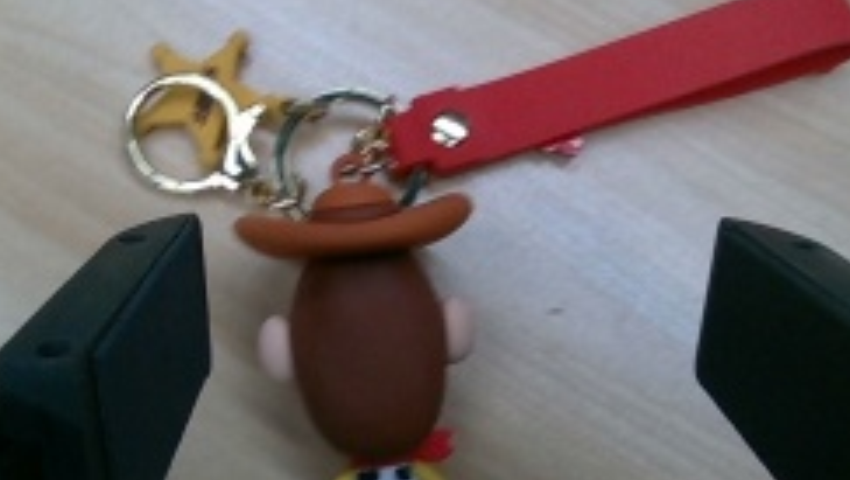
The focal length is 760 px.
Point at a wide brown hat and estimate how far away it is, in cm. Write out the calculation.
Pixel: (358, 225)
Endpoints: (235, 228), (469, 210)
Size in pixels = √((469 − 235)² + (228 − 210)²) = 235 px
True size ≈ 3.8 cm
Depth = focal length × true size / size in pixels = 760 × 3.8 / 235 = 12.3 cm
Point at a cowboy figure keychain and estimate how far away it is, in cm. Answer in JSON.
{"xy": [369, 338], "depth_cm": 12.1}
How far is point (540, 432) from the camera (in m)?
0.142
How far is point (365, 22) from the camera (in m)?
0.165
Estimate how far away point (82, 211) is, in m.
0.147
